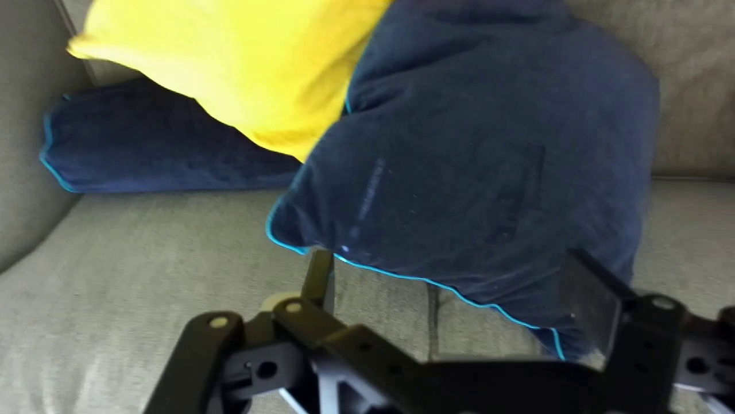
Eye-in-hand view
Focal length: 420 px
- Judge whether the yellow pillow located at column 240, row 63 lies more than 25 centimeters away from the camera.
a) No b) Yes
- b
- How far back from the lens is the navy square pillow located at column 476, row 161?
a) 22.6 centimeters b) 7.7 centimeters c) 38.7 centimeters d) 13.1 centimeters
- c
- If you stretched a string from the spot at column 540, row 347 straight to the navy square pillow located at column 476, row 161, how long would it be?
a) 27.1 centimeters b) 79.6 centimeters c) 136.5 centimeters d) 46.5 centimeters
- a
